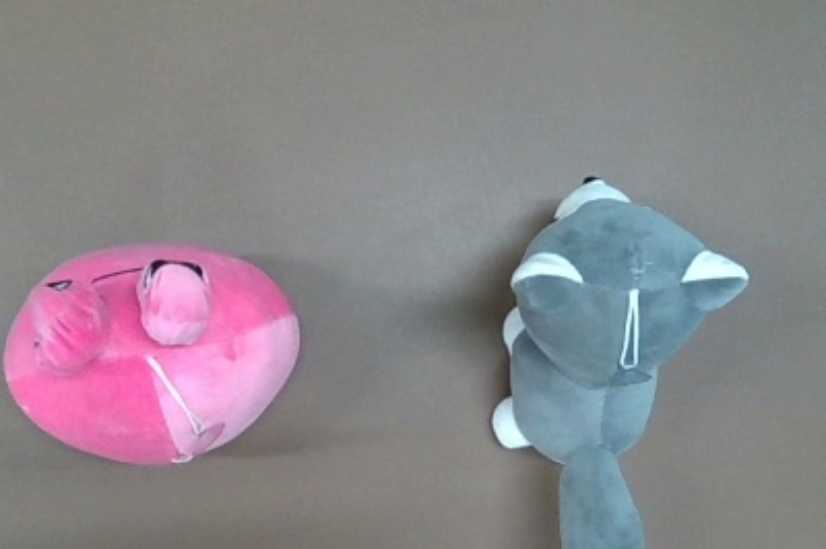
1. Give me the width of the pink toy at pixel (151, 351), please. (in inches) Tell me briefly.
Roughly 7.1 inches.
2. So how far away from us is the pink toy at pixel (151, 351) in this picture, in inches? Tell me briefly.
Roughly 18.0 inches.
